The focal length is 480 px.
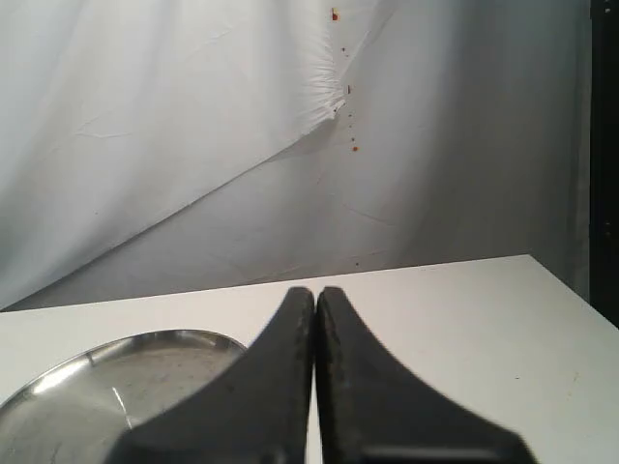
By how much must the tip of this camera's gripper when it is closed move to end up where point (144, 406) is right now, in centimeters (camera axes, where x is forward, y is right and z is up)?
(34.3, -15.9, -15.3)

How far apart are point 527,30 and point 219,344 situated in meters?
0.696

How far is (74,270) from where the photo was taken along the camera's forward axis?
2.937 feet

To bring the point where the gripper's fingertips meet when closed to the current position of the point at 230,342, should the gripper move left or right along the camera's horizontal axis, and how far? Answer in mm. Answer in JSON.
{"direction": "left", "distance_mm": 88}

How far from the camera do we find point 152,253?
35.37 inches

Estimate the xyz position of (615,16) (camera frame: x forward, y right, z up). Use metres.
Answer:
(0.740, 0.474, 0.302)

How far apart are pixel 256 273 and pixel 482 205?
0.444 metres

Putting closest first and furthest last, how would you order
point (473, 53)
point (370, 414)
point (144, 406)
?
point (370, 414) → point (144, 406) → point (473, 53)

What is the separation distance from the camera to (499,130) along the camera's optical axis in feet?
2.783

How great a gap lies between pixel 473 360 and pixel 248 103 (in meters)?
0.530

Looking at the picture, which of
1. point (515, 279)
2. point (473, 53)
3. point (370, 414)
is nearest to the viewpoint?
point (370, 414)

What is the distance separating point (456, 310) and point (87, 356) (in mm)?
423

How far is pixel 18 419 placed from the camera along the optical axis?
0.460m

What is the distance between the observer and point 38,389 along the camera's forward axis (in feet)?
1.607

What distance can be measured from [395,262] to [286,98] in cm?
37.6

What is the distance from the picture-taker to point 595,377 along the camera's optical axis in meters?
0.439

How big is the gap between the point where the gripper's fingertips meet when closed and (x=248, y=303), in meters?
0.543

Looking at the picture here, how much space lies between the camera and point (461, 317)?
1.824 ft

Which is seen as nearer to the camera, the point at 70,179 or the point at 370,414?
the point at 370,414

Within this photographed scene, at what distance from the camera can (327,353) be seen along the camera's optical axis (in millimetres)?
90

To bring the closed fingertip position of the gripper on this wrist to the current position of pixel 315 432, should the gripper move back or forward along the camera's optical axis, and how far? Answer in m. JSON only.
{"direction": "forward", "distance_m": 0.293}

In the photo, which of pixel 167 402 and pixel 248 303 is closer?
pixel 167 402

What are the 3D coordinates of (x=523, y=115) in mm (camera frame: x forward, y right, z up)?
(841, 377, 170)

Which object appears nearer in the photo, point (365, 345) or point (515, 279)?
point (365, 345)

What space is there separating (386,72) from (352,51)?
6.8 centimetres

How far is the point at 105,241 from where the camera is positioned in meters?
0.875

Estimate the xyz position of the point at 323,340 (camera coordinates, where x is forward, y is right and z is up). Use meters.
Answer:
(0.097, 0.003, -0.026)
